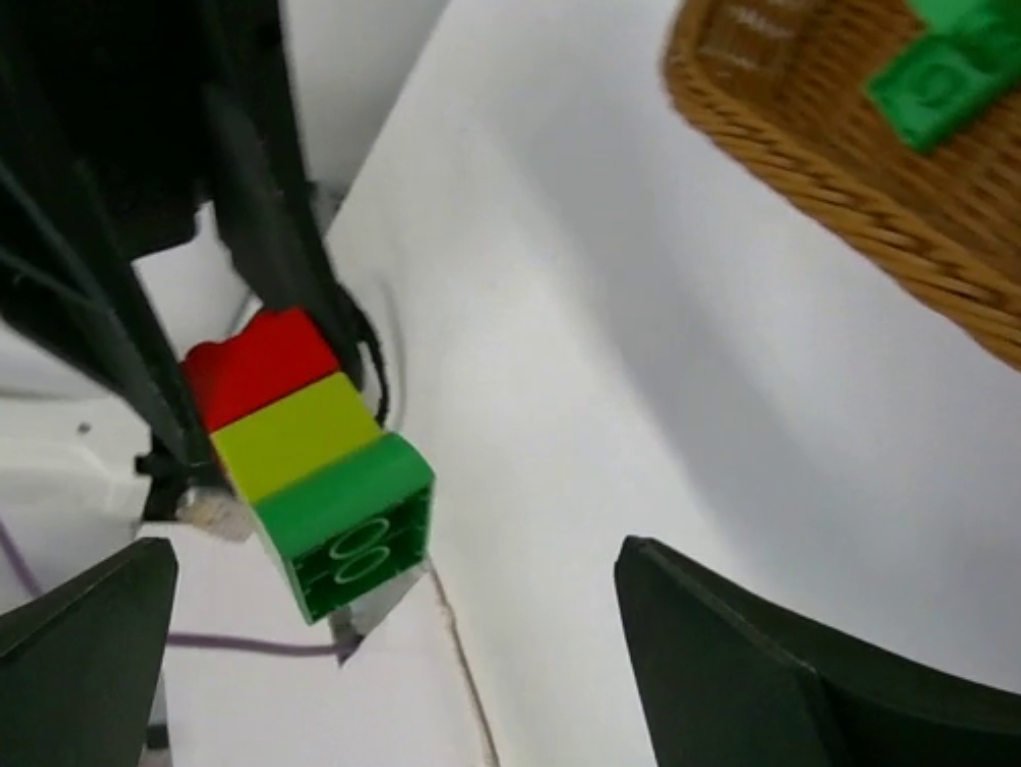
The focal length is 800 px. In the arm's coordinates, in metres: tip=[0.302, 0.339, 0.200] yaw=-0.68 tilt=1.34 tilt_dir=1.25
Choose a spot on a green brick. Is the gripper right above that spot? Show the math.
Green brick: at (346, 527)
Where the gripper would land: (937, 604)
Offset right in the picture ≈ -0.003 m
Offset up in the picture ≈ 0.005 m
Picture right, in the arm's axes = (cos(yaw), sin(yaw)) = (cos(-0.68), sin(-0.68)) = (0.778, -0.629)
Picture up, in the arm's axes = (-sin(yaw), cos(yaw)) = (0.629, 0.778)
Move = offset right · picture right + offset up · picture up = -0.003 · (0.778, -0.629) + 0.005 · (0.629, 0.778) = (0.001, 0.006) m
New position = tip + move = (0.302, 0.339) + (0.001, 0.006) = (0.303, 0.345) m
Distance to move = √(0.001² + 0.006²) = 0.006 m
Lined up (within 0.02 m)? 0.006 < 0.02, so yes
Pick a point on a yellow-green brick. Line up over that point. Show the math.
Yellow-green brick: at (269, 450)
Where the gripper would land: (937, 604)
Offset right in the picture ≈ -0.023 m
Offset up in the picture ≈ 0.024 m
Picture right, in the arm's axes = (cos(yaw), sin(yaw)) = (cos(-0.68), sin(-0.68)) = (0.778, -0.629)
Picture up, in the arm's axes = (-sin(yaw), cos(yaw)) = (0.629, 0.778)
Move = offset right · picture right + offset up · picture up = -0.023 · (0.778, -0.629) + 0.024 · (0.629, 0.778) = (-0.003, 0.033) m
New position = tip + move = (0.302, 0.339) + (-0.003, 0.033) = (0.299, 0.372) m
Distance to move = √((-0.003)² + 0.033²) = 0.033 m
Already lined up (within 0.02 m)? 0.033 ≥ 0.02, so no
